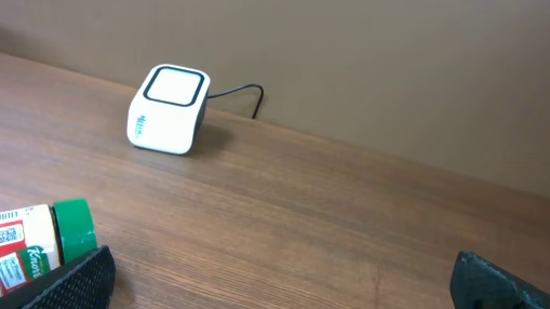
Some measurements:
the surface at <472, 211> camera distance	50.2 centimeters
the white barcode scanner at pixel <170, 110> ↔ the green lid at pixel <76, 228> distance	23.6 centimeters
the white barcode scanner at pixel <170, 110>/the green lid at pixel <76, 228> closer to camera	the green lid
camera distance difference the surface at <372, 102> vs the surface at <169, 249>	24.2 centimeters
